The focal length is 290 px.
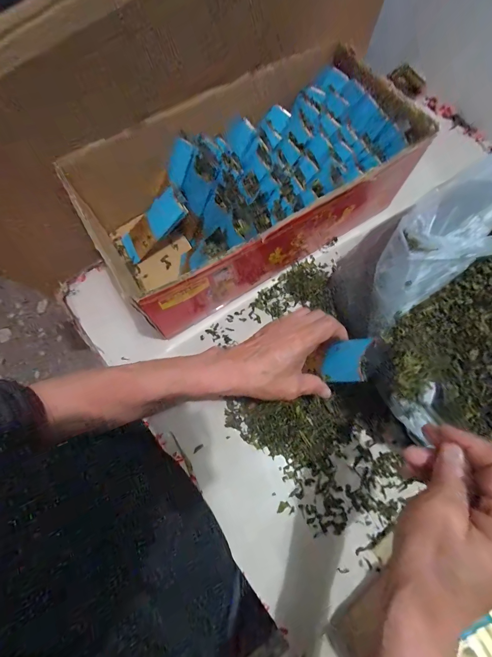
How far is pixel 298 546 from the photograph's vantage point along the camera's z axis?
358 millimetres

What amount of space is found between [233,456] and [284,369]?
0.552 feet

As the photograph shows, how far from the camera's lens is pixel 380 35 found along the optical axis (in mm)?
543

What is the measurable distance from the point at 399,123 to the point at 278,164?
184 mm

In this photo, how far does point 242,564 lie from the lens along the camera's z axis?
351 millimetres

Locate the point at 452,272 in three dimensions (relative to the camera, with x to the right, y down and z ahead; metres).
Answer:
(0.227, -0.062, 0.320)

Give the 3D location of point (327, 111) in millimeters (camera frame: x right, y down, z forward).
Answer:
(123, -327, 438)

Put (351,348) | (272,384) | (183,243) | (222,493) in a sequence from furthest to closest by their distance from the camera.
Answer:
1. (183,243)
2. (222,493)
3. (351,348)
4. (272,384)

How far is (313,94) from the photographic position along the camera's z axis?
1.460ft

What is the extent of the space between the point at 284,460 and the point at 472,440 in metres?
0.231

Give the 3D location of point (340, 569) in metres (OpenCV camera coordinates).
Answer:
(0.113, 0.287, 0.347)

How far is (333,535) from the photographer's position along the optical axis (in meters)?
0.360

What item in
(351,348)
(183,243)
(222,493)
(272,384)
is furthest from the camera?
(183,243)

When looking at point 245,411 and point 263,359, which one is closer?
point 263,359

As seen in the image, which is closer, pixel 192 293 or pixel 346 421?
pixel 192 293

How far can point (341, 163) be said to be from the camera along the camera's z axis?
0.405m

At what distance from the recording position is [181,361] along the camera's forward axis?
0.329 meters

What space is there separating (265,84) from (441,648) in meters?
0.643

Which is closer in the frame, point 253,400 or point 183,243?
point 253,400

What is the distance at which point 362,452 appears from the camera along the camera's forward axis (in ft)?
1.279

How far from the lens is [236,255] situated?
33.0 cm

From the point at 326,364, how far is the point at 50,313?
38.9cm

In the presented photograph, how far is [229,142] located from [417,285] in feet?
1.070
